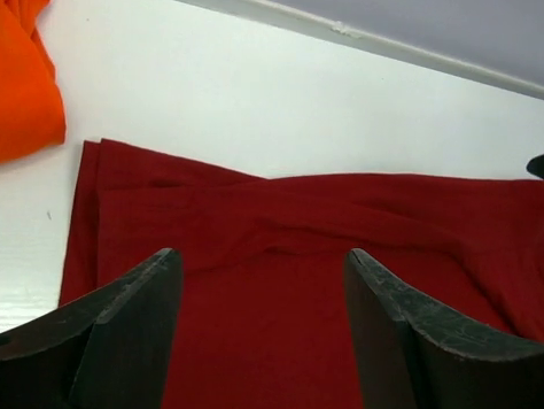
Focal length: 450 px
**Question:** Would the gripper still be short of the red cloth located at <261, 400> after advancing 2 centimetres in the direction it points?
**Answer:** yes

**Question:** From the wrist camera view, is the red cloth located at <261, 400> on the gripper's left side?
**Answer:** yes

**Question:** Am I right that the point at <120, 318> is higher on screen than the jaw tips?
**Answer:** no

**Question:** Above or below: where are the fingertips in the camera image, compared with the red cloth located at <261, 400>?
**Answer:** above

